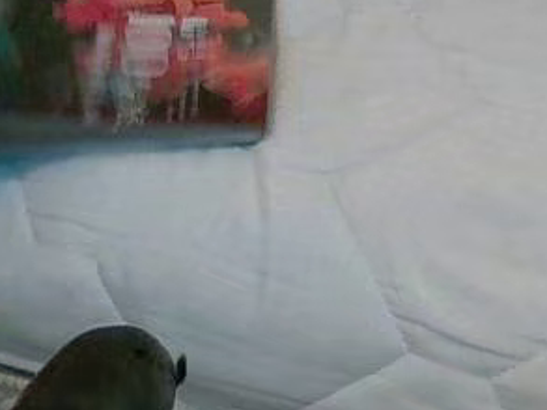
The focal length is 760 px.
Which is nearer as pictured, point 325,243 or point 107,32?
point 325,243

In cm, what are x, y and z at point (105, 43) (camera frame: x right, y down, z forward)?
(-8.2, -7.9, 40.4)

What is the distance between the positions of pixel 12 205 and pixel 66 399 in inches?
12.87

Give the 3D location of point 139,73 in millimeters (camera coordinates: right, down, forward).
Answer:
(-65, -63, 395)

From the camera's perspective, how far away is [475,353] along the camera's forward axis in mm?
301

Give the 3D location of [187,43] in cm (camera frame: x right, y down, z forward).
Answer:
(-4.2, -7.9, 40.0)

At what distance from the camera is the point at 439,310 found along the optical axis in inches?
12.23

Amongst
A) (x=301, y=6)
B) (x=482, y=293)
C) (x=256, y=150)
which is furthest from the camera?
(x=301, y=6)

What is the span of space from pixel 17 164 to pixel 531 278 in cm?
25.6

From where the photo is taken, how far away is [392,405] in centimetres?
31.2

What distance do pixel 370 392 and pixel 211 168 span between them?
5.14 inches

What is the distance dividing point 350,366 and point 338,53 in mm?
176

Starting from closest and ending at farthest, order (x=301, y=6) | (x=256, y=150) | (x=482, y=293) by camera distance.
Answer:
(x=482, y=293), (x=256, y=150), (x=301, y=6)

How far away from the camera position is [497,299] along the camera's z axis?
1.001ft

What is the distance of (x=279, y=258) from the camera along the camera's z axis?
338 millimetres

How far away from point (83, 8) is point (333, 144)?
0.489 feet

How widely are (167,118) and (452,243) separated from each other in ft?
0.500

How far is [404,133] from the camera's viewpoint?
14.29 inches

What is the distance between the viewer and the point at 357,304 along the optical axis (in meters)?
0.322

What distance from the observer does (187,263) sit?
349 mm

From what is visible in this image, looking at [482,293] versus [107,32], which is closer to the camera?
[482,293]

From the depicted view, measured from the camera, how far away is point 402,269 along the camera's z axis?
1.057 ft
